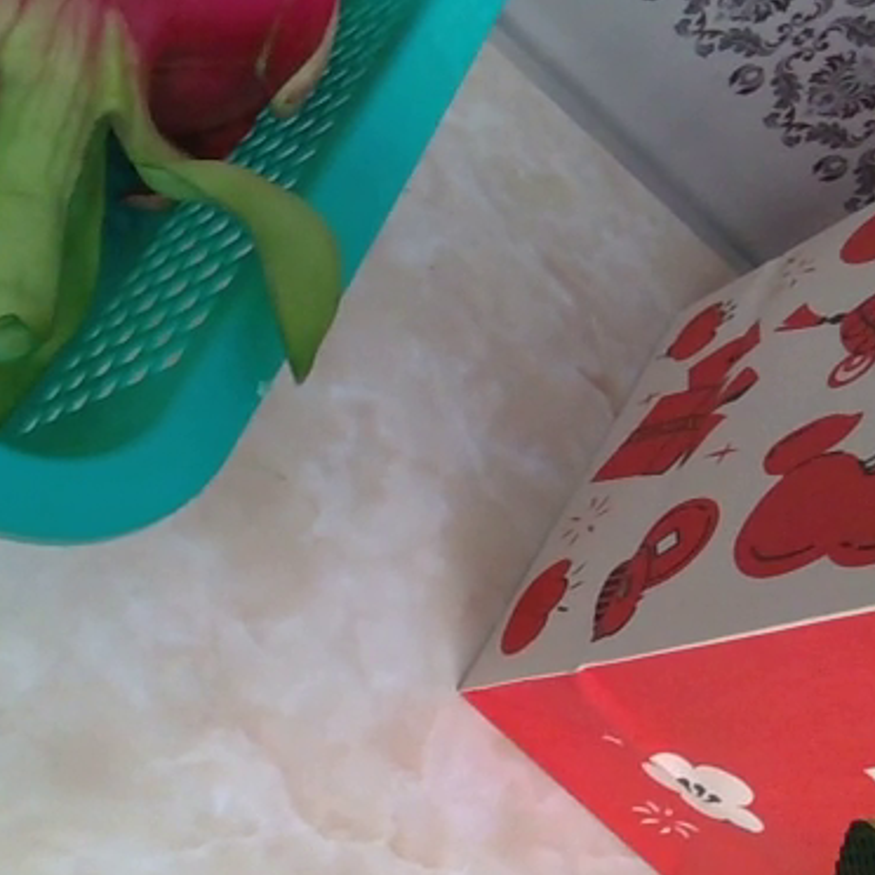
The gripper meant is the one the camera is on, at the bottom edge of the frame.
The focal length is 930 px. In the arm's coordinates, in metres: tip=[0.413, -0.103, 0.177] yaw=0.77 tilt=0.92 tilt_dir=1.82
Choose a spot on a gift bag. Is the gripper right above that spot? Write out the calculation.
Gift bag: pixel (859, 535)
Going straight down, the gripper lands at: (14, 827)
Offset right in the image ~ 0.137 m
Offset up in the image ~ 0.062 m
Image right, in the arm's axes = (cos(yaw), sin(yaw)) = (cos(0.77), sin(0.77)) = (0.718, 0.696)
Image up, in the arm's axes = (-sin(yaw), cos(yaw)) = (-0.696, 0.718)
Move = offset right * image right + offset up * image up = 0.137 * (0.718, 0.696) + 0.062 * (-0.696, 0.718) = (0.055, 0.140) m
Goal = tip + move = (0.413, -0.103) + (0.055, 0.140) = (0.468, 0.037) m
Length of the move = sqrt(0.055**2 + 0.140**2) = 0.150 m
Lined up (within 0.02 m)? 0.150 >= 0.02, so no
